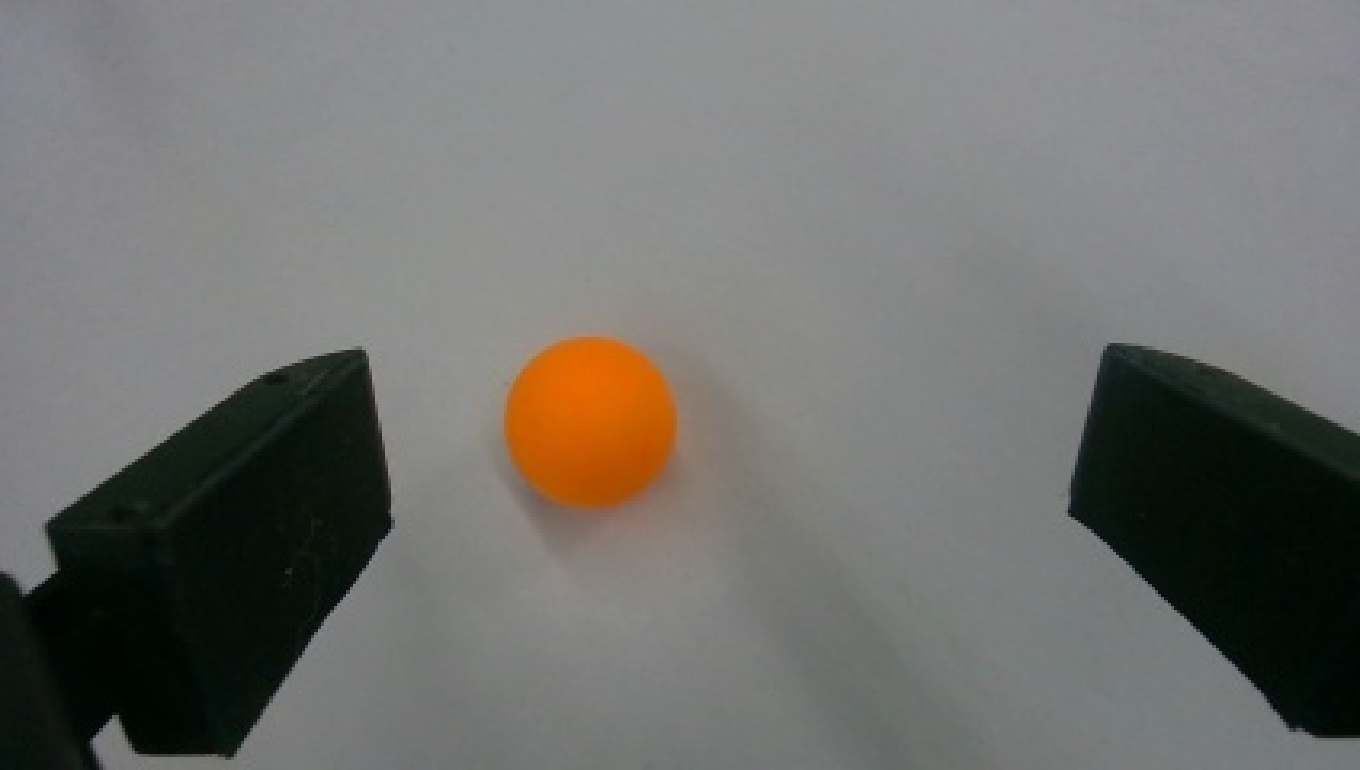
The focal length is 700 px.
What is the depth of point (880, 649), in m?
0.158
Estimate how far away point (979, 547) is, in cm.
16.7
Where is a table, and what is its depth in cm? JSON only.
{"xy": [899, 194], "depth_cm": 21.1}
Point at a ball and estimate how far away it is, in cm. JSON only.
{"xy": [591, 421], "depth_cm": 15.0}
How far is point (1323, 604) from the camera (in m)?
0.062
